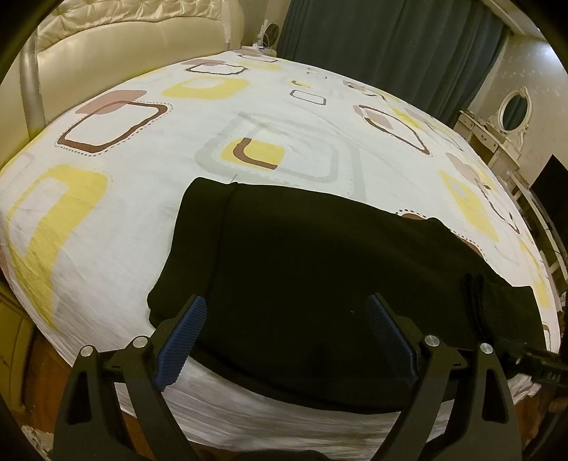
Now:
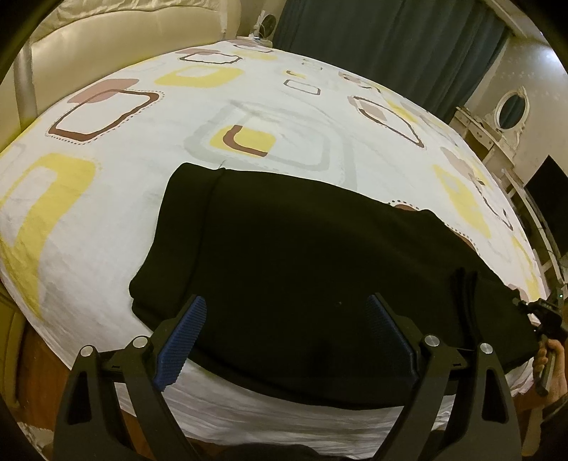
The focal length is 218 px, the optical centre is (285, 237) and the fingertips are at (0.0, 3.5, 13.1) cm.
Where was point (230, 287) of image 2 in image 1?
[246, 298]
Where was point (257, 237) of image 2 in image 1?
[271, 250]
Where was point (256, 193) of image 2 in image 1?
[269, 207]
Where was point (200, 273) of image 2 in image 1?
[216, 284]
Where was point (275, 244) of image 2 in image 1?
[289, 257]
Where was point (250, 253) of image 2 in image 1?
[265, 266]
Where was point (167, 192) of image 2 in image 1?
[182, 205]
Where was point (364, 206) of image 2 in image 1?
[373, 216]
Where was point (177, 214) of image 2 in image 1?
[193, 227]
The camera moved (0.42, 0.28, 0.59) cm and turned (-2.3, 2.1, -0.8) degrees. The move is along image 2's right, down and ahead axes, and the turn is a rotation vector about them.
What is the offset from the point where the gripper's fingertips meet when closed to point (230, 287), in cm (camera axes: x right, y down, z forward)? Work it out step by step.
In image 1: (246, 298)
Lens distortion: small
Corrected for the turn = (246, 298) rotated by (2.3, -2.1, 0.8) degrees = (237, 288)
Disparity in x = 237 - 230 = 7 px, too small to triangulate
Depth ~ 14.1 cm
Right of the camera ~ -3.7 cm
Down from the camera ~ 3.4 cm
From the fingertips = (right, down, depth) - fingertips = (-3.7, 3.4, 14.1) - (0.0, 3.5, 13.1) = (-3.7, -0.1, 1.0) cm
Between the fingers? maybe
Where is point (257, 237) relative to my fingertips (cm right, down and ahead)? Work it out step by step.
In image 1: (271, 250)
Lens distortion: small
Corrected for the turn = (271, 250) rotated by (2.3, -2.1, 0.8) degrees = (263, 241)
Disparity in x = 263 - 257 = 6 px, too small to triangulate
Depth ~ 15.8 cm
Right of the camera = (x - centre x) * depth / focal length = (257 - 285) * 15.8 / 218 = -2.0 cm
Down from the camera = (y - centre y) * depth / focal length = (237 - 237) * 15.8 / 218 = 0.0 cm
From the fingertips = (right, down, depth) - fingertips = (-2.0, 0.0, 15.8) - (0.0, 3.5, 13.1) = (-2.0, -3.5, 2.7) cm
Between the fingers? no
